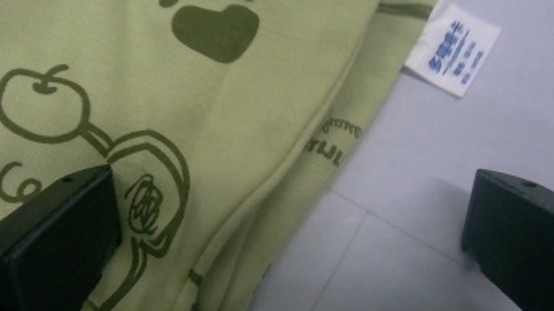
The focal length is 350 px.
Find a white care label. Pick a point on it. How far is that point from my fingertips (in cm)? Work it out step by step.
Where the fingertips would meet: at (284, 182), depth ≈ 11.2 cm
White care label: at (453, 45), depth ≈ 10.8 cm
Forward = object depth - fingertip depth = 10.8 - 11.2 = -0.4 cm
Right of the fingertips ≈ 5.2 cm
Down from the fingertips ≈ -4.3 cm
Total distance = √(forward² + right² + down²) = √((-0.4)² + 5.2² + (-4.3)²) = 6.8 cm
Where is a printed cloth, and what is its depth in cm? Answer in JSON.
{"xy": [182, 91], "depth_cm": 9.2}
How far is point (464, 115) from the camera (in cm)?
10.4
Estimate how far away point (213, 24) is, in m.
0.10
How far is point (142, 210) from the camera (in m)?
0.09
